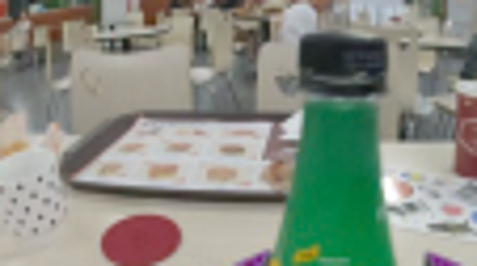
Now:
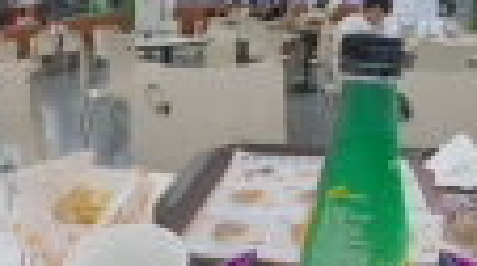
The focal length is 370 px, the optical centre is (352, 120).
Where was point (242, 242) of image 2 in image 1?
[115, 176]
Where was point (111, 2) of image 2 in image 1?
out of view
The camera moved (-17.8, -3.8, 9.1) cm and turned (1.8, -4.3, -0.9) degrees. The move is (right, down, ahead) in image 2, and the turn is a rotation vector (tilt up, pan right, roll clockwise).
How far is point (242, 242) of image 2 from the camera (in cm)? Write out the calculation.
Same point in image 1: (115, 176)
Lens distortion: too large to triangulate
Depth by eye ~ 34.6 cm
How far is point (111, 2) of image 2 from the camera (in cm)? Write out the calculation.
Same point in image 1: out of view, so can't triangulate
Depth by eye ~ 626.2 cm
